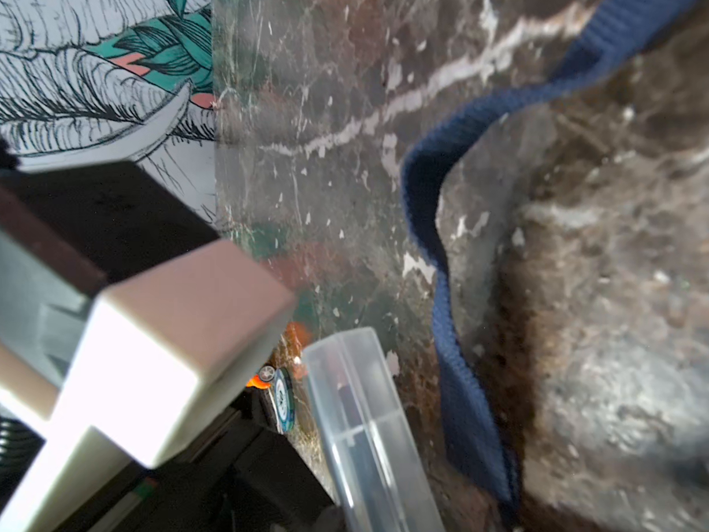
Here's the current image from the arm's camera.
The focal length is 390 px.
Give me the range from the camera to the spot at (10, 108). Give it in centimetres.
The depth of the spot at (10, 108) is 48.6 cm.
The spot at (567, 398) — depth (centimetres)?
Measured from the camera, the spot at (567, 398) is 6.6 cm away.
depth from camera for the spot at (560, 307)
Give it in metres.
From the viewpoint of this photo, the spot at (560, 307) is 0.067 m away.
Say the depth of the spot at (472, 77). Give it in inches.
The spot at (472, 77) appears at a camera distance of 3.5 in.
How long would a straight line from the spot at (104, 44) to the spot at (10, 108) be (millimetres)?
The actual distance between the spot at (104, 44) and the spot at (10, 108) is close to 115 mm.
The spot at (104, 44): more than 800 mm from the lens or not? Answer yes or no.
no
